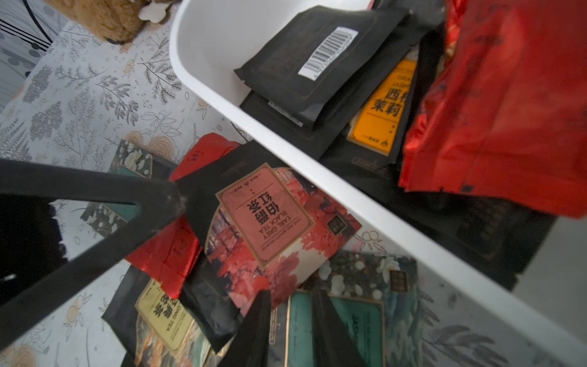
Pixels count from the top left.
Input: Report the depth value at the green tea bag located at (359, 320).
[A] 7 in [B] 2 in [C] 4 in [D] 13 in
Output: [C]
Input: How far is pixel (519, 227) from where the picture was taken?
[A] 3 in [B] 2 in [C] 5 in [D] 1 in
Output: [A]
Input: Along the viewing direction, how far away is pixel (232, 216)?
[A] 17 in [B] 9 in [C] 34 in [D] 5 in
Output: [D]
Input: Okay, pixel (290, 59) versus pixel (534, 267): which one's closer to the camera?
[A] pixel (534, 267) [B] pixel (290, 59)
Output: [A]
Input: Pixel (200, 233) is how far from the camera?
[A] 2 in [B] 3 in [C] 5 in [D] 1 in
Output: [C]
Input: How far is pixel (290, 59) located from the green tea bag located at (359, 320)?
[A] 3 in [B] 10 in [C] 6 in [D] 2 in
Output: [C]
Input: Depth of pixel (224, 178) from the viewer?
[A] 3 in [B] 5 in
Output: [B]
